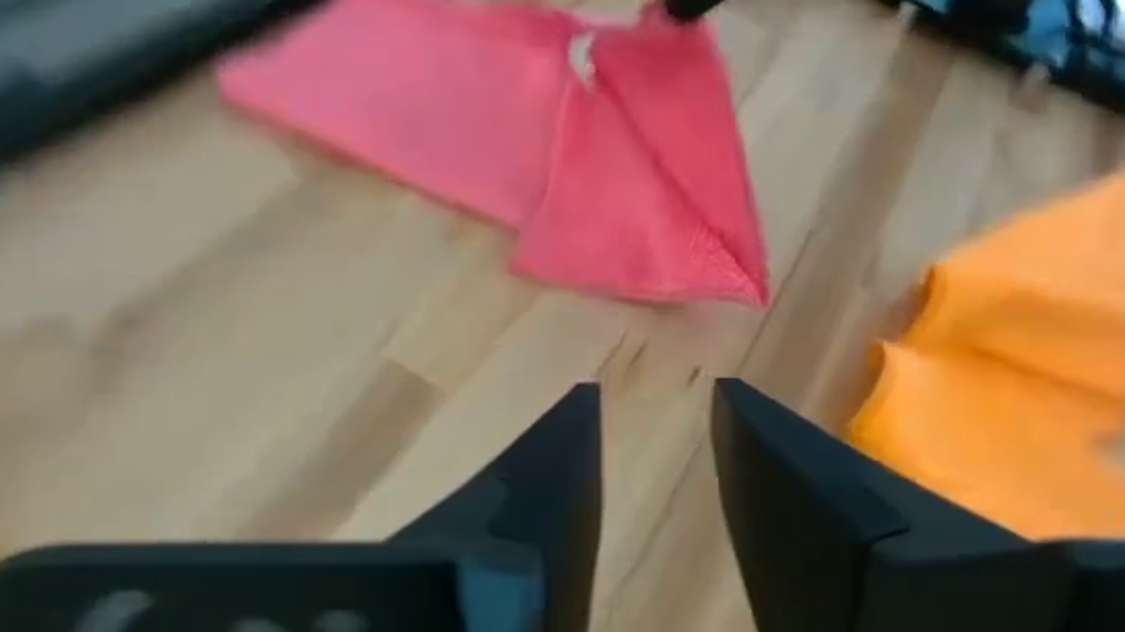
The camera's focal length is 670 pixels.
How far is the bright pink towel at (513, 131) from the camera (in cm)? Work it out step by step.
Actual size: about 27.4 cm
Endpoints: (220, 79), (744, 172)
Apparent size = sqrt((744 - 220)^2 + (172 - 79)^2) = 532 px
Depth = focal length * actual size / apparent size = 670 * 27.4 / 532 = 34.5 cm
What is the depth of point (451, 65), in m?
0.398
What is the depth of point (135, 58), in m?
0.342
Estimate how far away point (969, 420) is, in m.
0.293
